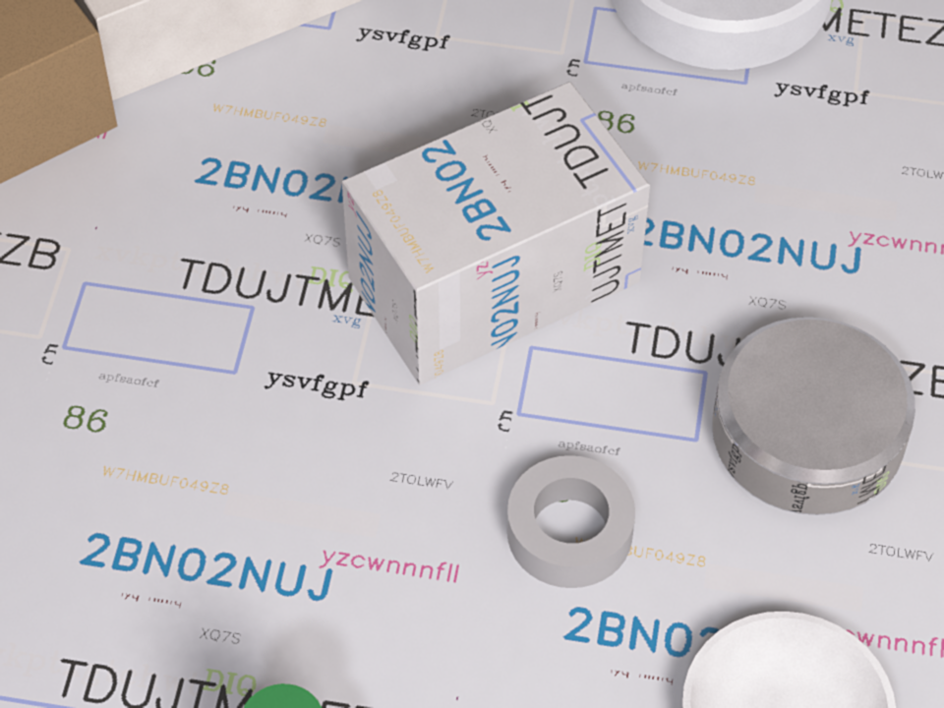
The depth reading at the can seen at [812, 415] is 980 millimeters.
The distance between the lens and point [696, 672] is 928 millimeters.
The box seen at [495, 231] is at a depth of 984 millimeters.
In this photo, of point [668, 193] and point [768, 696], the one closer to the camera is point [768, 696].
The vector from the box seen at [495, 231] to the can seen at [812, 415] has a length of 157 millimeters.
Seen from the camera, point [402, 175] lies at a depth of 1001 millimeters.
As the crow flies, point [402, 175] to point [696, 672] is 250 millimeters.
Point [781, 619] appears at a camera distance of 941 millimeters.
